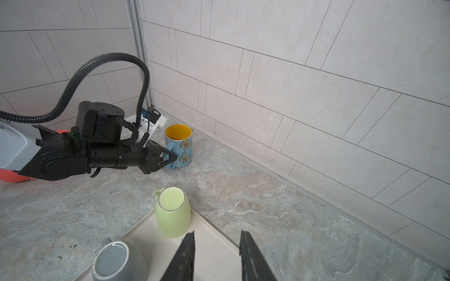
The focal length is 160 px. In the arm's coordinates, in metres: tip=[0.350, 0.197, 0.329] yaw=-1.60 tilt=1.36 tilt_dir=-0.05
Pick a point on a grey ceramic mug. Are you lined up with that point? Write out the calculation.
Grey ceramic mug: pixel (114, 263)
Where the gripper would land if lowered straight down: below the picture
Gap right in the picture ≈ -0.142 m
Gap up in the picture ≈ 0.053 m
Picture right, in the arm's axes = (cos(yaw), sin(yaw)) = (cos(-1.60), sin(-1.60)) = (-0.029, -1.000)
Picture up, in the arm's axes = (-sin(yaw), cos(yaw)) = (1.000, -0.029)
Move = gap right · picture right + gap up · picture up = -0.142 · (-0.029, -1.000) + 0.053 · (1.000, -0.029) = (0.057, 0.140) m
Goal = tip + move = (0.350, 0.197) + (0.057, 0.140) = (0.407, 0.337) m
Distance to move = √(0.057² + 0.140²) = 0.151 m
Lined up (within 0.02 m)? 0.151 ≥ 0.02, so no
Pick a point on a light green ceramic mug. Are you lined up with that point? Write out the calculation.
Light green ceramic mug: pixel (173, 213)
Where the gripper would land if lowered straight down: below the picture
Gap right in the picture ≈ -0.065 m
Gap up in the picture ≈ 0.137 m
Picture right, in the arm's axes = (cos(yaw), sin(yaw)) = (cos(-1.60), sin(-1.60)) = (-0.029, -1.000)
Picture up, in the arm's axes = (-sin(yaw), cos(yaw)) = (1.000, -0.029)
Move = gap right · picture right + gap up · picture up = -0.065 · (-0.029, -1.000) + 0.137 · (1.000, -0.029) = (0.139, 0.061) m
Goal = tip + move = (0.350, 0.197) + (0.139, 0.061) = (0.489, 0.258) m
Distance to move = √(0.139² + 0.061²) = 0.152 m
Lined up (within 0.02 m)? 0.152 ≥ 0.02, so no
